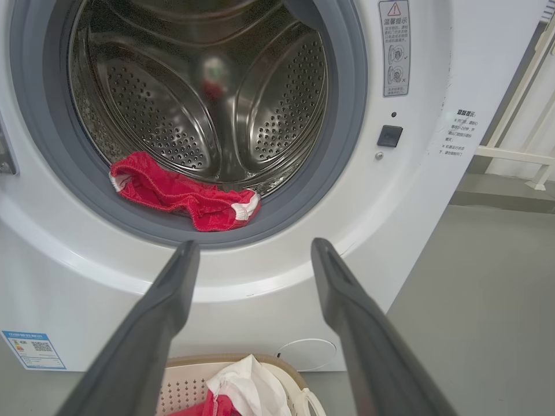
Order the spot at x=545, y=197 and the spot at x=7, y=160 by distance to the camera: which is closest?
The spot at x=7, y=160
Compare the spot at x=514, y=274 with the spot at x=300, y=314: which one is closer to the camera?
The spot at x=300, y=314
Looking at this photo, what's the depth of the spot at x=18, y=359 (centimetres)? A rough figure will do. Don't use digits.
Thirty-nine centimetres
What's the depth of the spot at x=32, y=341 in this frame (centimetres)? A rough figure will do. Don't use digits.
Thirty-seven centimetres
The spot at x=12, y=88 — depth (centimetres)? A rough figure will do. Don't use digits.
Twenty-three centimetres
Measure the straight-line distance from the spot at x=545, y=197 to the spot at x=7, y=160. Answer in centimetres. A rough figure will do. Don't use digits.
One hundred eighty-nine centimetres
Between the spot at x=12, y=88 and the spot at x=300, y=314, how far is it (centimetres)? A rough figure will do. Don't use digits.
Forty-one centimetres
